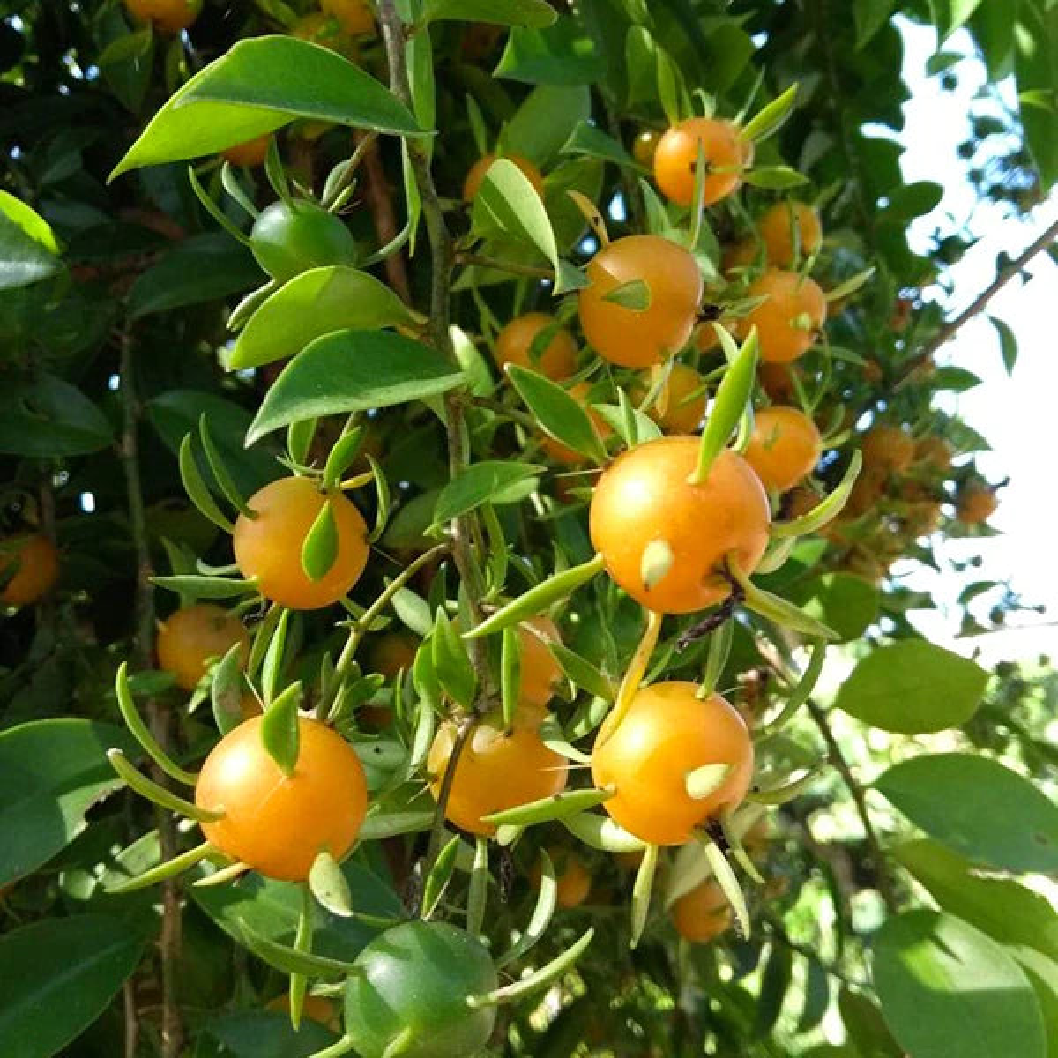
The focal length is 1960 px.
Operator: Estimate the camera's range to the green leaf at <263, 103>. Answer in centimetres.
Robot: 21.5cm
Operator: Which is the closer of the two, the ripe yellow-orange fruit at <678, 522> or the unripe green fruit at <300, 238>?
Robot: The ripe yellow-orange fruit
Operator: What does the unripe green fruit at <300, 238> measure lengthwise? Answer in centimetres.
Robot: 1.3cm
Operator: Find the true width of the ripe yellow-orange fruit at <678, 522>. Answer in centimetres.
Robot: 1.9cm
